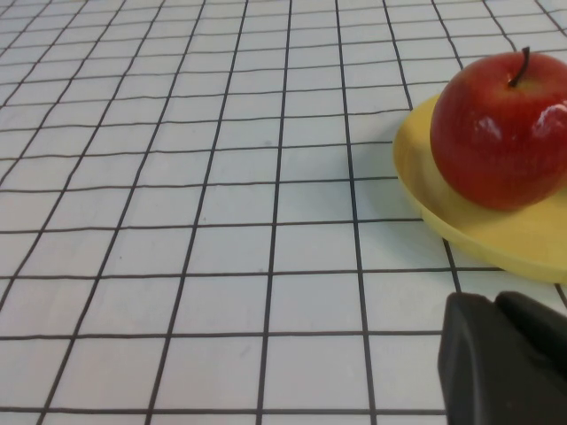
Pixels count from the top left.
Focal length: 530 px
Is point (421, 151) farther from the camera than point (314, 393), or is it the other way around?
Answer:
Point (421, 151)
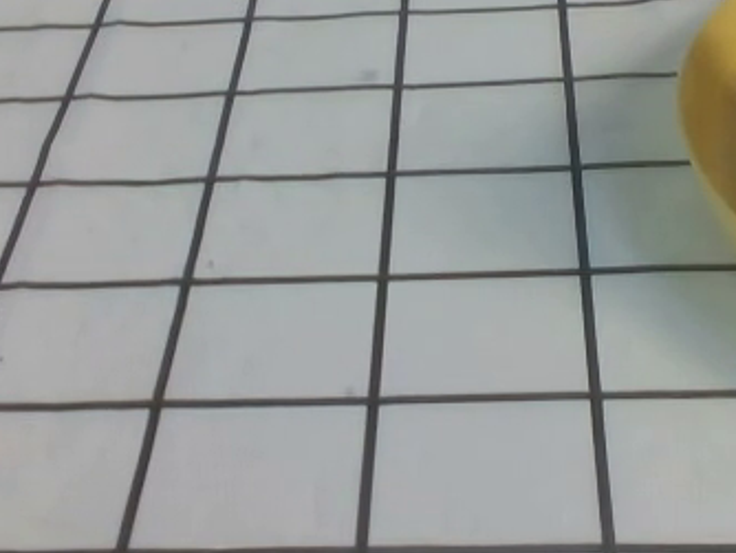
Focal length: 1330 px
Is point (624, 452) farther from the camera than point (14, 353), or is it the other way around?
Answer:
Point (14, 353)
